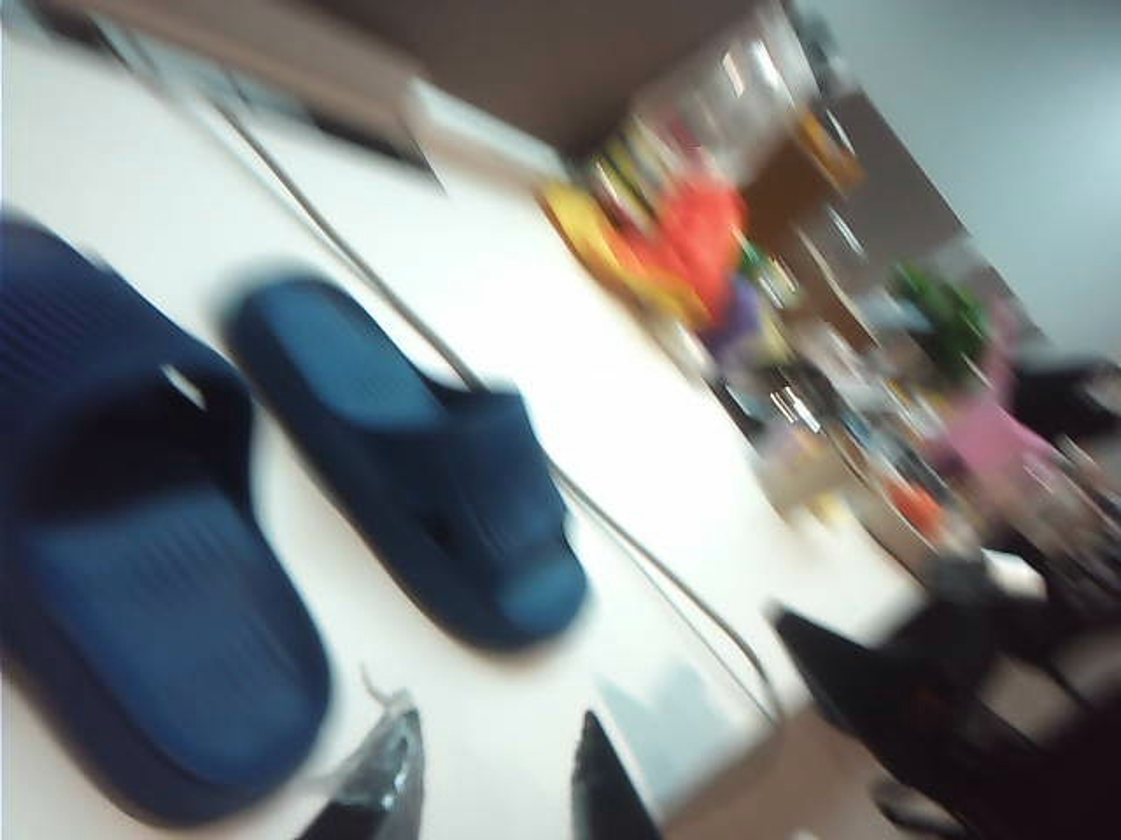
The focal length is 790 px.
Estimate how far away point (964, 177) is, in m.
2.349
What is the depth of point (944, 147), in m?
2.352
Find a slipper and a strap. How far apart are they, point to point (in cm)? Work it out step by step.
Slipper: pixel (433, 468), depth ≈ 40.1 cm
Strap: pixel (83, 342), depth ≈ 28.1 cm
Offset across the image ≈ 11.4 cm
Depth offset = 40.1 - 28.1 = 12.0 cm
Distance = sqrt(offset across the image^2 + depth offset^2) = sqrt(11.4^2 + 12.0^2) = 16.6 cm
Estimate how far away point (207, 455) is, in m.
0.343
